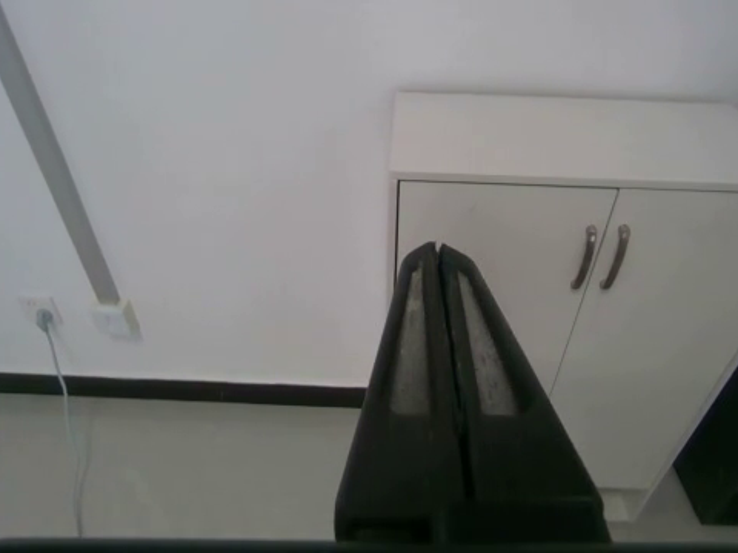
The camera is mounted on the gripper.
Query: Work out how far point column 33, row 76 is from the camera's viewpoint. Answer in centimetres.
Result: around 71.3 cm
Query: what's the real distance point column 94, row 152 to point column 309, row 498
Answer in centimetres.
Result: around 70.9 cm
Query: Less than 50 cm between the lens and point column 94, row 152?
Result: nope
